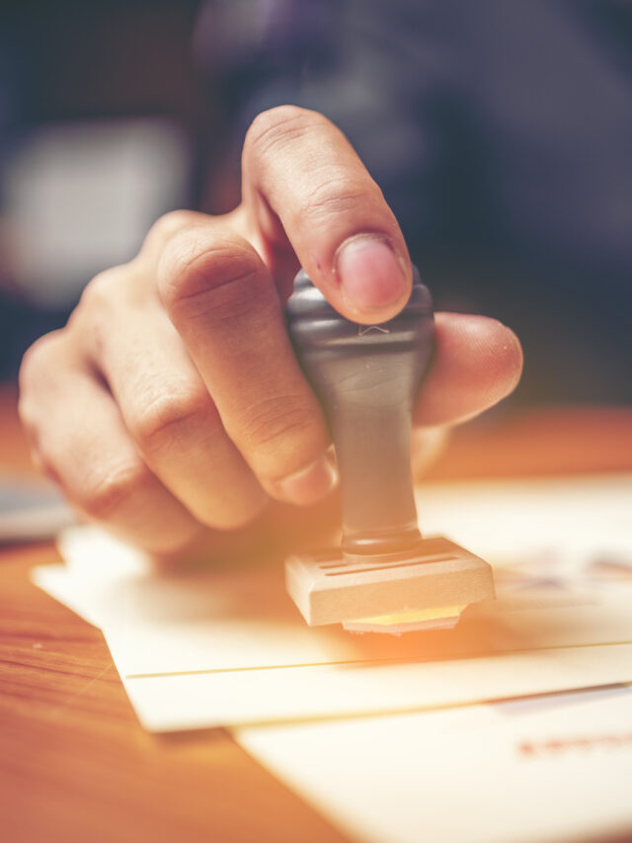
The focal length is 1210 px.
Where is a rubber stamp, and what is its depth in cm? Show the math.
Position in the image: (374, 476)
Endpoints: (303, 272), (398, 633)
Size in pixels = √((398 - 303)² + (633 - 272)²) = 373 px
Actual size ≈ 7.4 cm
Depth = focal length · actual size / size in pixels = 1210 · 7.4 / 373 = 24.0 cm
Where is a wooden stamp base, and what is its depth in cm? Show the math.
Position in the image: (388, 587)
Endpoints: (289, 593), (493, 581)
Size in pixels = √((493 - 289)² + (593 - 581)²) = 204 px
Actual size ≈ 3.9 cm
Depth = focal length · actual size / size in pixels = 1210 · 3.9 / 204 = 23.1 cm
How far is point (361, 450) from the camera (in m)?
0.246
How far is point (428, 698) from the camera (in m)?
0.211
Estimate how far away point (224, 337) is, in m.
0.246
